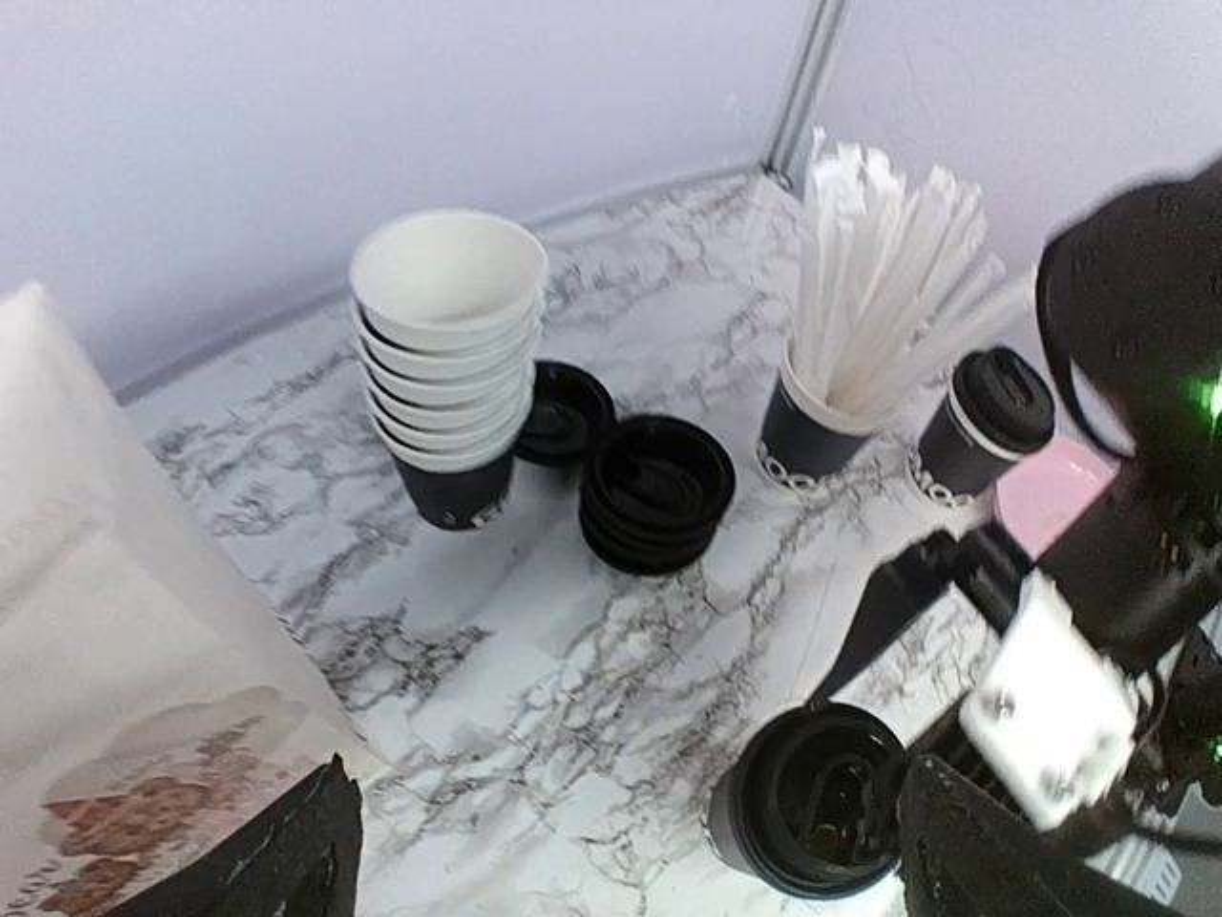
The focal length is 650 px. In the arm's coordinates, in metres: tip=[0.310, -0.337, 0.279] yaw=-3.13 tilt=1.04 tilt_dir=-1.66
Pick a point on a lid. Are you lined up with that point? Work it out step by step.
Lid: at (575, 409)
Going straight down, the gripper lands at: (551, 845)
Error right in the picture ≈ 0.006 m
Error up in the picture ≈ 0.299 m
Picture right, in the arm's axes = (cos(yaw), sin(yaw)) = (cos(-3.13), sin(-3.13)) = (-1.000, -0.012)
Picture up, in the arm's axes = (-sin(yaw), cos(yaw)) = (0.012, -1.000)
Move = error right × picture right + error up × picture up = 0.006 × (-1.000, -0.012) + 0.299 × (0.012, -1.000) = (-0.002, -0.299) m
New position = tip + move = (0.310, -0.337) + (-0.002, -0.299) = (0.308, -0.636) m
Distance to move = √((-0.002)² + (-0.299)²) = 0.299 m
Lined up (within 0.02 m)? 0.299 ≥ 0.02, so no
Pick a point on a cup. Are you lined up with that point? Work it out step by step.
Cup: at (995, 419)
Going straight down, the gripper lands at: (551, 845)
Error right in the picture ≈ 0.279 m
Error up in the picture ≈ 0.235 m
Picture right, in the arm's axes = (cos(yaw), sin(yaw)) = (cos(-3.13), sin(-3.13)) = (-1.000, -0.012)
Picture up, in the arm's axes = (-sin(yaw), cos(yaw)) = (0.012, -1.000)
Move = error right × picture right + error up × picture up = 0.279 × (-1.000, -0.012) + 0.235 × (0.012, -1.000) = (-0.276, -0.238) m
New position = tip + move = (0.310, -0.337) + (-0.276, -0.238) = (0.034, -0.575) m
Distance to move = √((-0.276)² + (-0.238)²) = 0.364 m
Lined up (within 0.02 m)? 0.364 ≥ 0.02, so no
